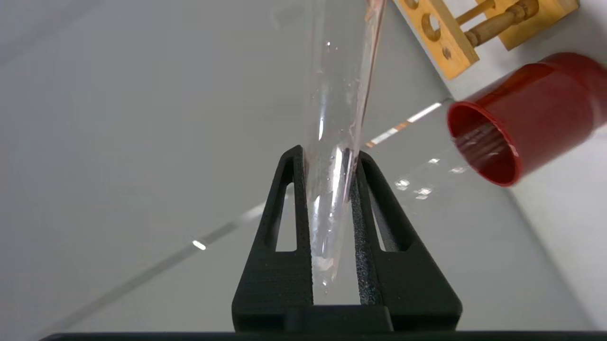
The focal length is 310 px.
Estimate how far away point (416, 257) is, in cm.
7.9
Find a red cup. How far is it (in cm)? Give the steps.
Position in the image: (540, 107)
Endpoints: (512, 72), (557, 156)
Apparent size = √((557 - 512)² + (156 - 72)²) = 95 px
Physical size ≈ 7.3 cm
Depth = focal length · physical size / apparent size = 310 · 7.3 / 95 = 23.8 cm
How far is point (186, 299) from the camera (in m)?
0.46
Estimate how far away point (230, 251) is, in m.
0.46
